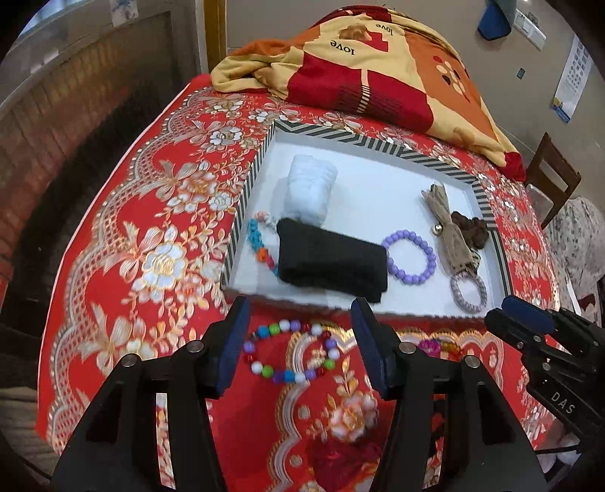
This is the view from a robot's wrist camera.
The camera is separated from the red floral cloth at (137, 286) by 7.5 in.
The depth of the white roll at (312, 178) is 8.5 in.
The segment joining the black cloth pouch at (316, 257) and the red floral cloth at (137, 286) has a length of 7.0 in.
The black cloth pouch is approximately 1.9 in in width.
